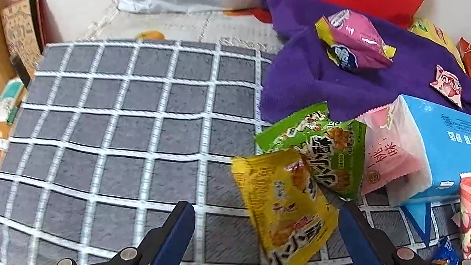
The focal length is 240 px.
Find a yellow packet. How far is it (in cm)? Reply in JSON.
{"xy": [293, 219], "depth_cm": 12.8}
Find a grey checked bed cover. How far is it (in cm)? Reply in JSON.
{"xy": [123, 130], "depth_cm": 17.4}
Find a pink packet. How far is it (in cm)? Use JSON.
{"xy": [393, 143], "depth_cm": 17.0}
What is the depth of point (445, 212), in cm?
19.2
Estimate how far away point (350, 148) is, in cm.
15.3
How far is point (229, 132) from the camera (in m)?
0.19
